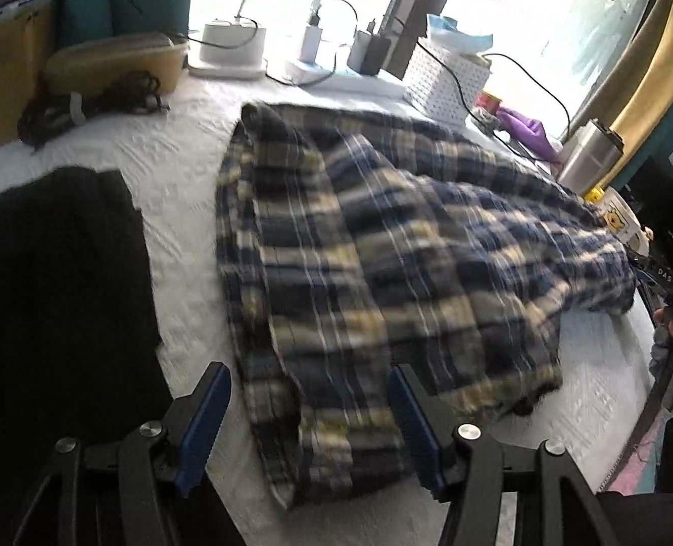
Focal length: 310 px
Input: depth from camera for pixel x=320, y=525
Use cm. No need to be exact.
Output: 10 centimetres
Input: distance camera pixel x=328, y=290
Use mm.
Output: 148 millimetres
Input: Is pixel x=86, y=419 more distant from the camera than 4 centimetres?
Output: Yes
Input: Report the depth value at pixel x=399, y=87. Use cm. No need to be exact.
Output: 42 centimetres
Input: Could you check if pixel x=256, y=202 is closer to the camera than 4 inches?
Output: No
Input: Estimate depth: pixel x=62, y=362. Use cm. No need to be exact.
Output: 9 centimetres
